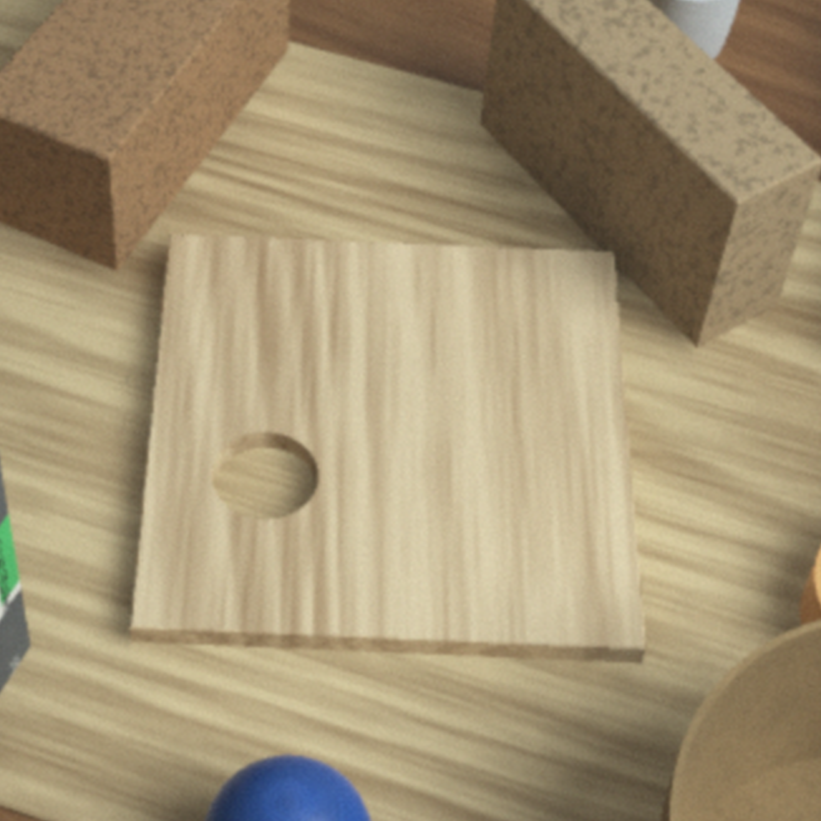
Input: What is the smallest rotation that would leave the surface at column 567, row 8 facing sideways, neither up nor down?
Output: Approx. 90 degrees
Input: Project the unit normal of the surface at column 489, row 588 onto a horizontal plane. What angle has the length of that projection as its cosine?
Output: Approx. 90 degrees
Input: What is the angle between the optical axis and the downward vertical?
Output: Approx. 37 degrees
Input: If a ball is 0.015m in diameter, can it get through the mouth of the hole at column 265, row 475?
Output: Yes
